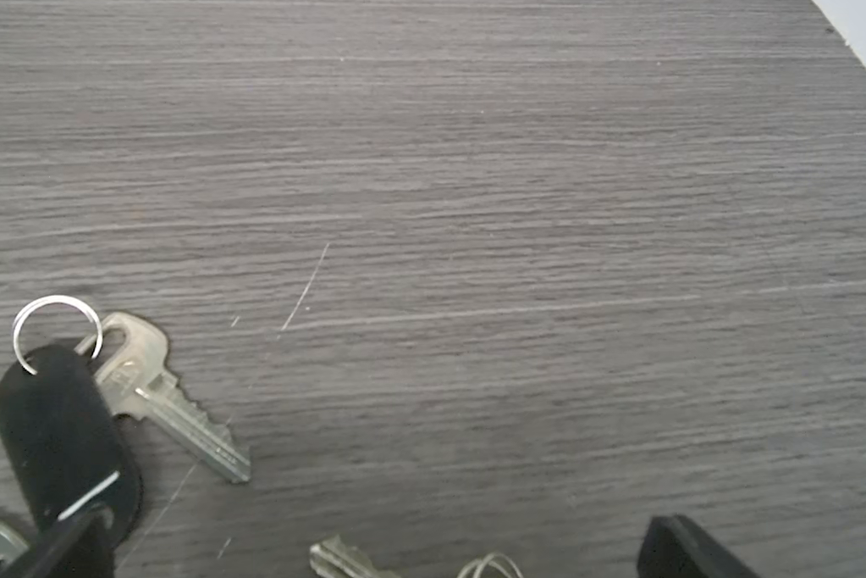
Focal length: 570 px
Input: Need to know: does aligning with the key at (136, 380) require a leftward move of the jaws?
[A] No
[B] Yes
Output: [B] Yes
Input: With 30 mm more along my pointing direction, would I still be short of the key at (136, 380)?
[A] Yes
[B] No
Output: [A] Yes
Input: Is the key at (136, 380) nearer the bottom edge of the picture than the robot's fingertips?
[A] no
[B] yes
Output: [A] no
